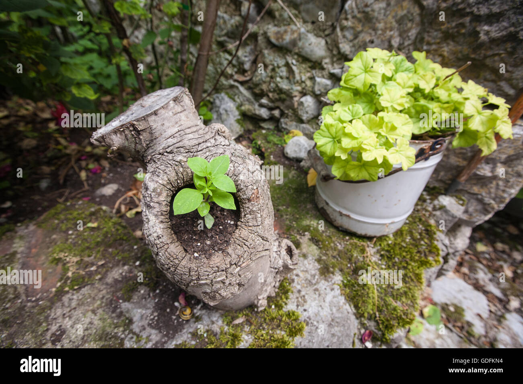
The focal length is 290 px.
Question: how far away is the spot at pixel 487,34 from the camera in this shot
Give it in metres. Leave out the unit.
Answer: 0.554

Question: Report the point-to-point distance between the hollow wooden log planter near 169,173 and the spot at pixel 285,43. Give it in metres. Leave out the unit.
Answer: 0.516

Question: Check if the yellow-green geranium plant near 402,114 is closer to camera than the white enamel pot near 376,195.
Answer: Yes

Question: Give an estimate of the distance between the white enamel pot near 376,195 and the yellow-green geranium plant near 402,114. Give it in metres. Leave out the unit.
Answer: 0.156

